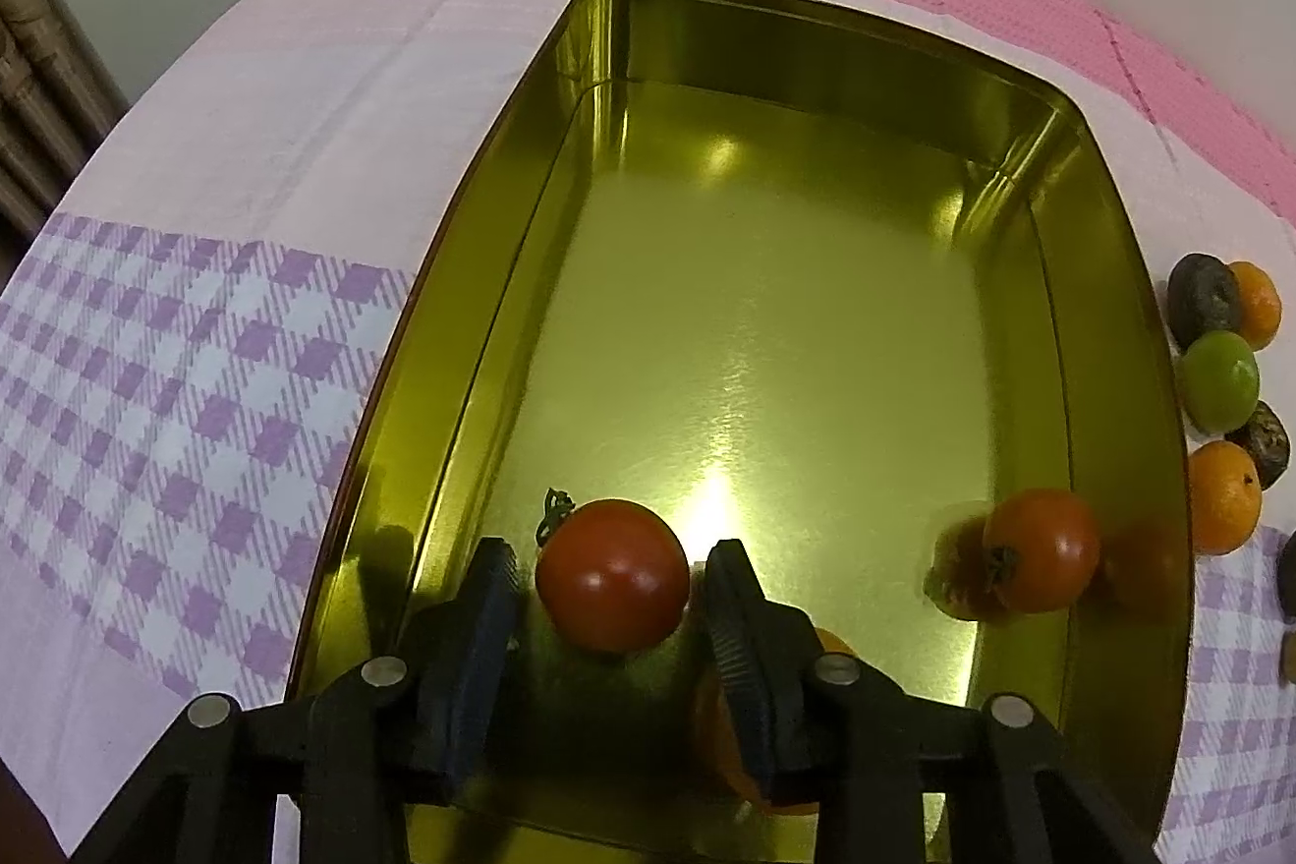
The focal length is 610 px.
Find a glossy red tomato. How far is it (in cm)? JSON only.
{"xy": [612, 573], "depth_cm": 11.0}
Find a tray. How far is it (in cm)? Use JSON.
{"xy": [803, 280], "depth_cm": 16.8}
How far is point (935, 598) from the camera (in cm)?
13.1
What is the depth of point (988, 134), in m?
0.18
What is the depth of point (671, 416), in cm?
15.2
